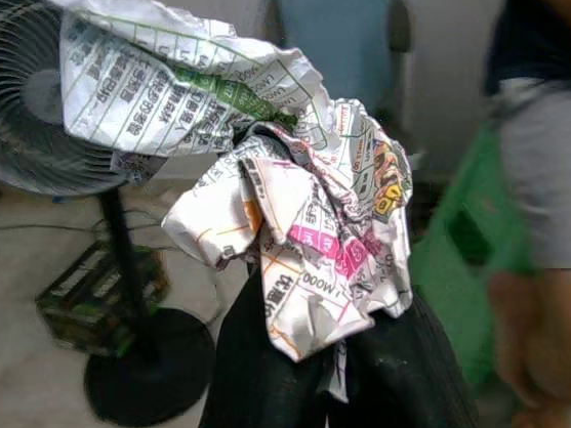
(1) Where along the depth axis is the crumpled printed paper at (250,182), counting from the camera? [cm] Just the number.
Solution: 6.7
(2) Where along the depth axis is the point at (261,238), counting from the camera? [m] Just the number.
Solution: 0.066
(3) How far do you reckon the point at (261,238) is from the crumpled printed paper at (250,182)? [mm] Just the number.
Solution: 9
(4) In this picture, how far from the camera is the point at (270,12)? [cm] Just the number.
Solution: 106.7
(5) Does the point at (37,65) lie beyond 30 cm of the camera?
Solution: yes
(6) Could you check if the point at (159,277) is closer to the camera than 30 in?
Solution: no
